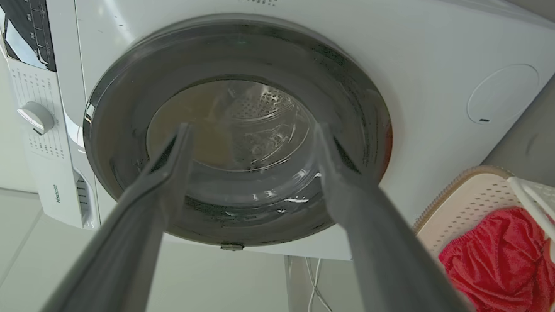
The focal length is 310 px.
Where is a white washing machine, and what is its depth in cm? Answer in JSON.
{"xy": [253, 32], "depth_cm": 36.8}
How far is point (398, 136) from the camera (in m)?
0.524
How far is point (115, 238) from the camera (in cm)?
7.0
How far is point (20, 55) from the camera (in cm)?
45.2
